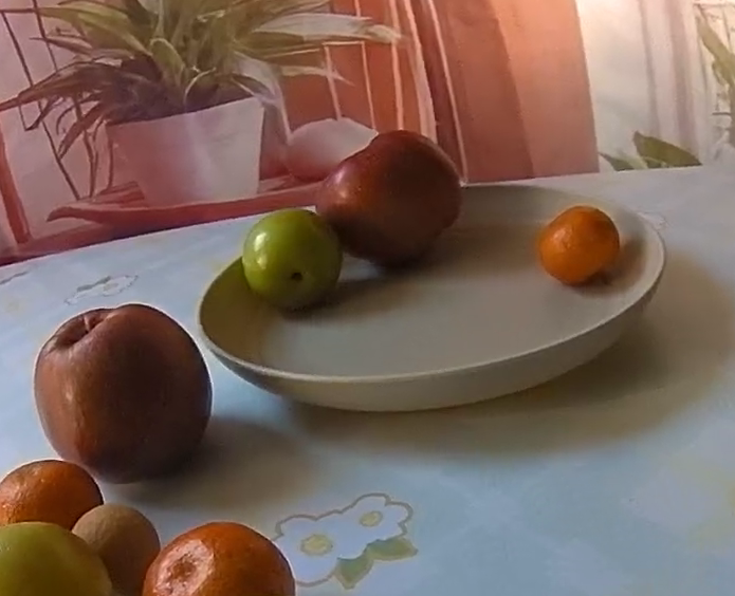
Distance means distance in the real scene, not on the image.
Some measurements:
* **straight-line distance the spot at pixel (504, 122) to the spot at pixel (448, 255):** 27 cm
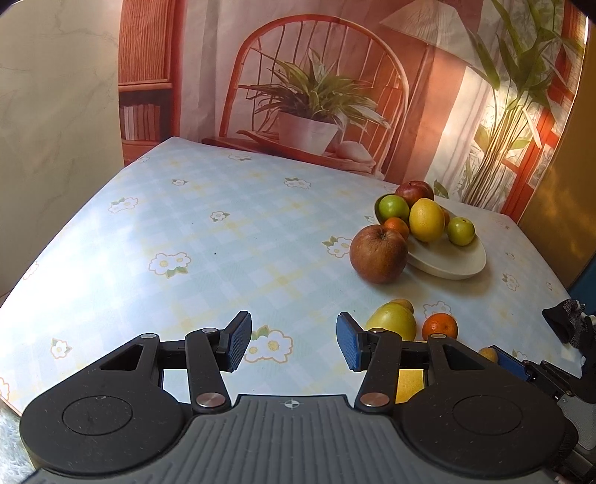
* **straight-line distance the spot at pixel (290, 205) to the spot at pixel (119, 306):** 27 cm
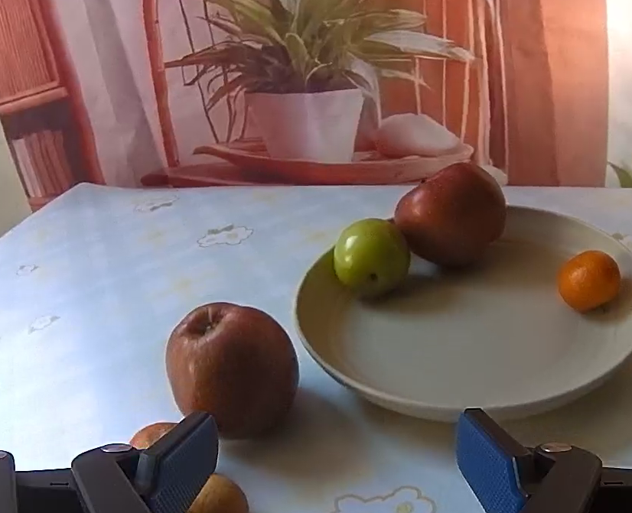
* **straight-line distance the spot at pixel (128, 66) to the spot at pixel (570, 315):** 60 cm
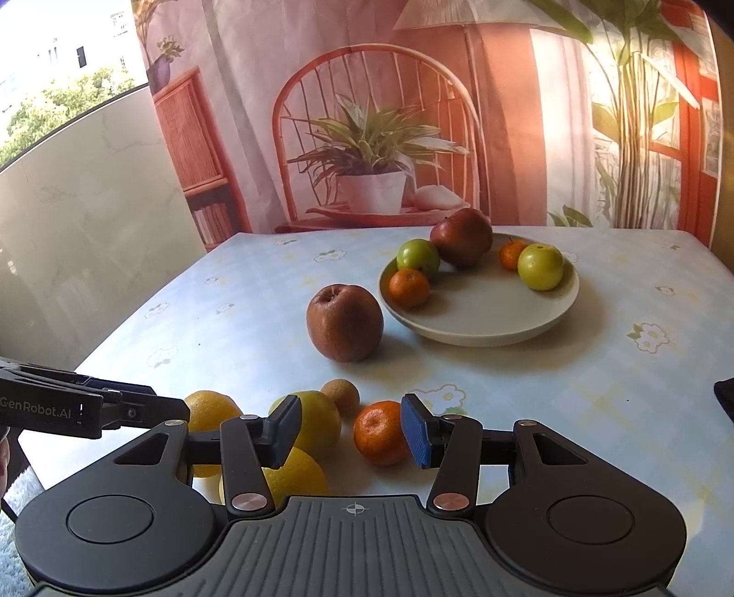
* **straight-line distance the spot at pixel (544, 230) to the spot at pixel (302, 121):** 48 cm
